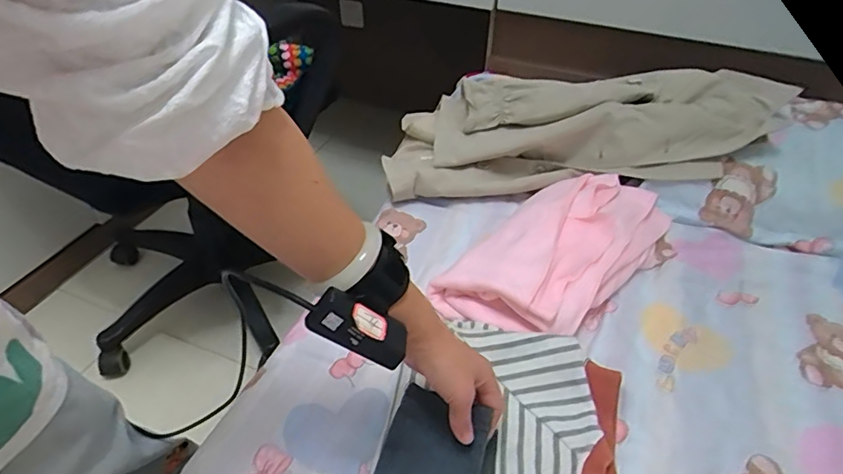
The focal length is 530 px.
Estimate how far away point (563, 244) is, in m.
0.689
